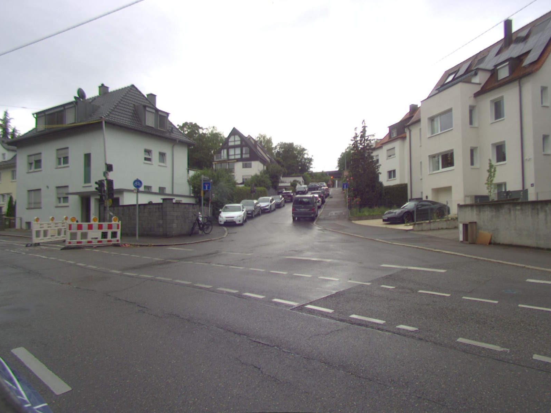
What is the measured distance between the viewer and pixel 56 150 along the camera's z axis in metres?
27.7

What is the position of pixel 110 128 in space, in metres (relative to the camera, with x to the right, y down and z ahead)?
(-11.93, -5.49, 25.11)

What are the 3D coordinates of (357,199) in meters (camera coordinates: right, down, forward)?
(7.21, -0.62, 29.76)

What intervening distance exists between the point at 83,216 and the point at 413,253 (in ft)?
79.1

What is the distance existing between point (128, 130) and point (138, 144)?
146 cm

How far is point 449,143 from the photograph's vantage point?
1010 inches

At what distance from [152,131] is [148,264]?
2004 cm

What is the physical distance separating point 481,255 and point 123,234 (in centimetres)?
1758

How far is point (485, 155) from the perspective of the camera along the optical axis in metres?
24.3

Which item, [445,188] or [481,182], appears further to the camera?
[445,188]

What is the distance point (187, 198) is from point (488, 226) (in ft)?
67.1

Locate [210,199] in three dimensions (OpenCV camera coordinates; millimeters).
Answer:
(-4683, -526, 24944)

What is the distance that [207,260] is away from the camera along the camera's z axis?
33.8 feet

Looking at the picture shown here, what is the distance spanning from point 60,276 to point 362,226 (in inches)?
672

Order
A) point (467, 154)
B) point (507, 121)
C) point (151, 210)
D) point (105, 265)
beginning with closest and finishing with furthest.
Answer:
point (105, 265) → point (151, 210) → point (507, 121) → point (467, 154)

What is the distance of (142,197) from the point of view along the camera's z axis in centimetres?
2333

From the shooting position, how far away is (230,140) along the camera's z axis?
232 feet

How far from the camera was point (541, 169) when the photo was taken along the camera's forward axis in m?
20.9

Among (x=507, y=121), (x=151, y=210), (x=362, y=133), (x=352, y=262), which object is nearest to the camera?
(x=352, y=262)

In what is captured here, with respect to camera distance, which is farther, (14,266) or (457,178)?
(457,178)

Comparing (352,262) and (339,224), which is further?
(339,224)

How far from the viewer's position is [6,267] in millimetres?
9799

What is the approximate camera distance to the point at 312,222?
2732cm
